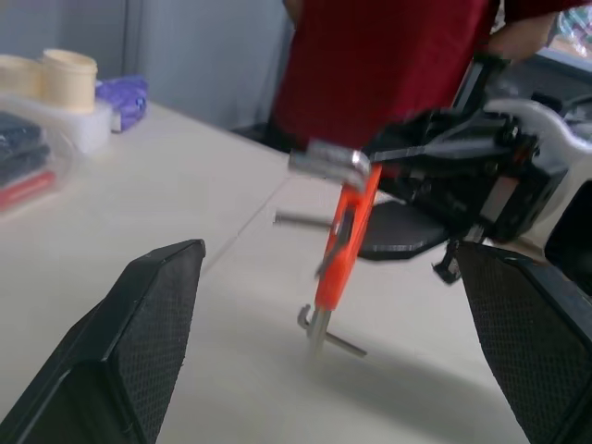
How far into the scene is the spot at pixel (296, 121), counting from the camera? Looks like 823 mm.
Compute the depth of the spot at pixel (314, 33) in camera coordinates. It's roughly 757 mm from the lens.
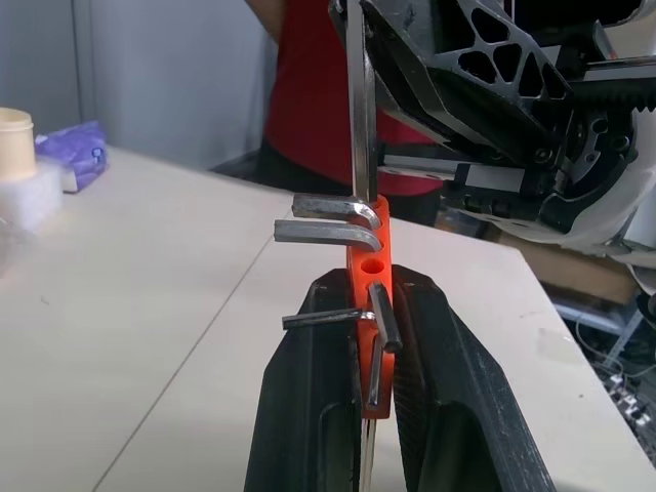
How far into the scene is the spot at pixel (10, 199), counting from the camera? Looks like 393 mm.
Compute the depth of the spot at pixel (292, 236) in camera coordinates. It's roughly 75 mm from the lens.
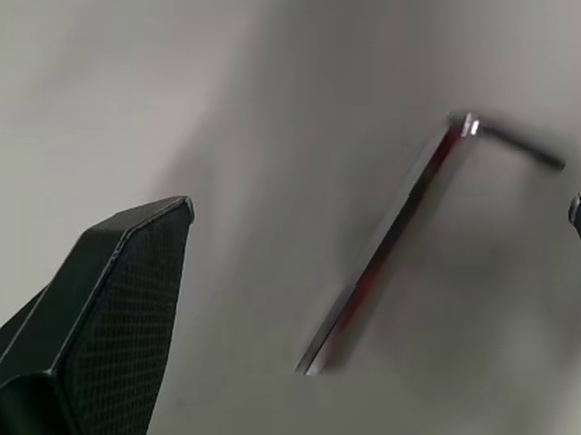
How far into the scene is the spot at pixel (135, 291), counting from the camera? Looks like 76 mm.
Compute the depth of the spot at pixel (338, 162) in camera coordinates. It's roughly 130 mm from the lens.
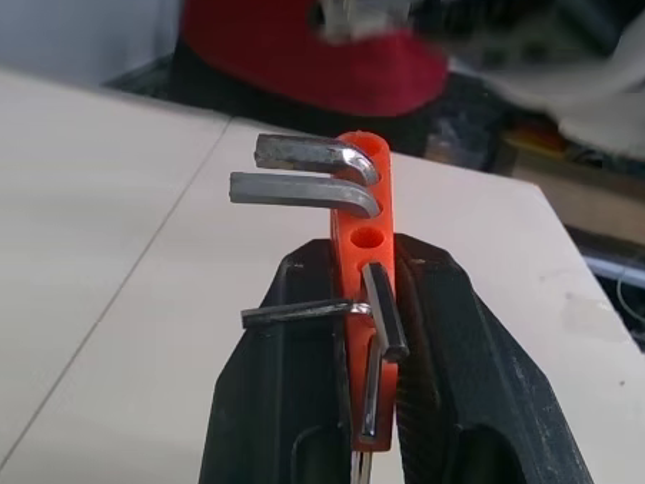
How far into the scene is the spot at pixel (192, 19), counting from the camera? Looks like 733 mm.
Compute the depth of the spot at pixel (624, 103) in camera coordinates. It's roughly 163 mm from the lens.
